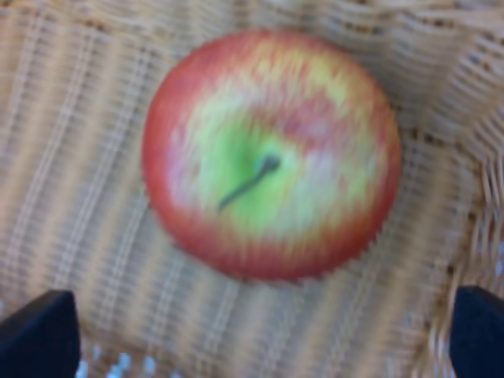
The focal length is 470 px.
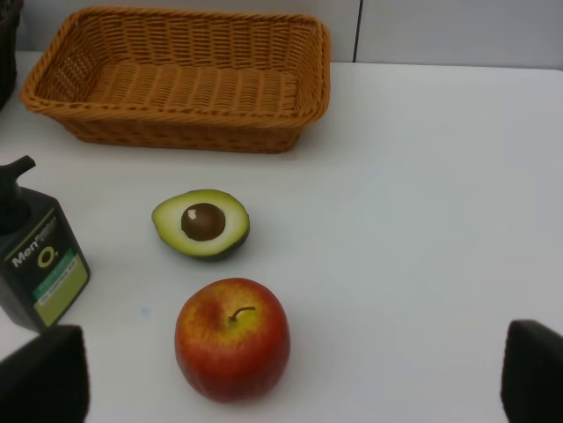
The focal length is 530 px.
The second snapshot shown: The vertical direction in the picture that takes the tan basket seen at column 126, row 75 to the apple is down.
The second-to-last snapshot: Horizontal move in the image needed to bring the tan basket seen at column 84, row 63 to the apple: right.
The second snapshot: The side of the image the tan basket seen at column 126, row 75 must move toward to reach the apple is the right.
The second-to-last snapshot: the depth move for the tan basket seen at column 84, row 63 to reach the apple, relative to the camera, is closer
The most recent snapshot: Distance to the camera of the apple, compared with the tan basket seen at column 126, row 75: closer.
